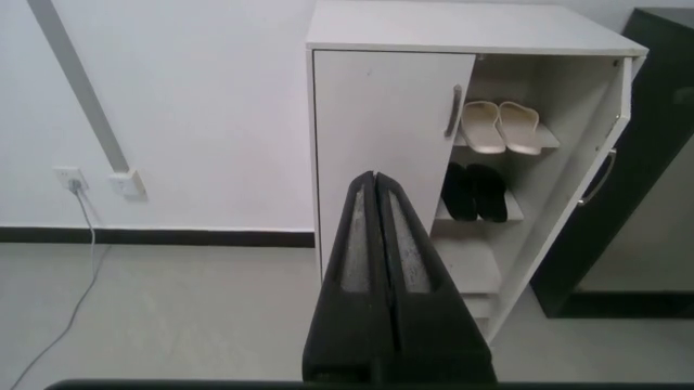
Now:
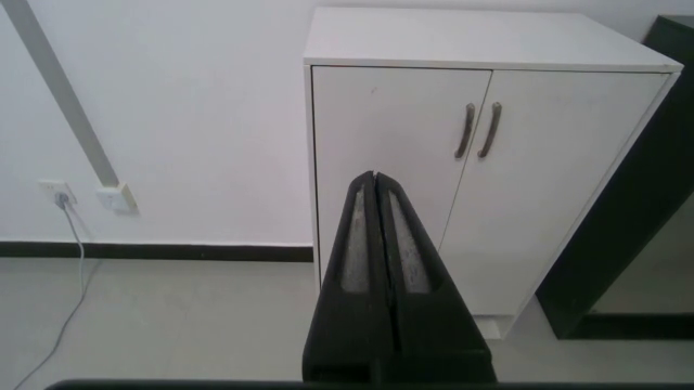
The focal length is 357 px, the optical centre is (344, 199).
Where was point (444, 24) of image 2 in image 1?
[434, 15]
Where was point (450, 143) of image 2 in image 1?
[439, 124]
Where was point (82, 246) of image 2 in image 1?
[94, 231]
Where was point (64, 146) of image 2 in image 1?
[79, 134]
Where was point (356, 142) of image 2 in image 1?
[353, 122]
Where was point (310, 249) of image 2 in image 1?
[312, 235]
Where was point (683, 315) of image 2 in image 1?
[665, 295]
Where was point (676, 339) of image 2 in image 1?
[659, 318]
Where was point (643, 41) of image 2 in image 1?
[622, 33]
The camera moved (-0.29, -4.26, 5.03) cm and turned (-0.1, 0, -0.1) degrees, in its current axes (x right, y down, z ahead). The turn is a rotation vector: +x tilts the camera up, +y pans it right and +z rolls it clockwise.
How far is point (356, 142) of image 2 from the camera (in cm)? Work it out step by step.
Same point in image 1: (353, 122)
Lens distortion: small
Corrected for the turn = (353, 122) rotated by (0.1, 0, 0.1) degrees = (353, 121)
Disparity in y = 121 - 142 = -21 px
Pixels from centre = 121 - 199 = -78 px
Depth = (focal length * move down - pixels from centre * move ahead) / disparity = (357 * (-4.26) - (-78) * 5.03) / (-21) = (-1520.82 - (-392.34)) / (-21) = -1128.48 / (-21) = 53.7 cm
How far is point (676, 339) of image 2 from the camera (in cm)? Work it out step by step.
Same point in image 1: (659, 318)
Lens distortion: small
Corrected for the turn = (659, 318) rotated by (0.1, 0, 0.1) degrees = (659, 318)
Disparity in y = 318 - 339 = -21 px
Pixels from centre = 318 - 199 = 119 px
Depth = (focal length * move down - pixels from centre * move ahead) / disparity = (357 * (-4.26) - 119 * 5.03) / (-21) = (-1520.82 - 598.57) / (-21) = -2119.39 / (-21) = 100.9 cm
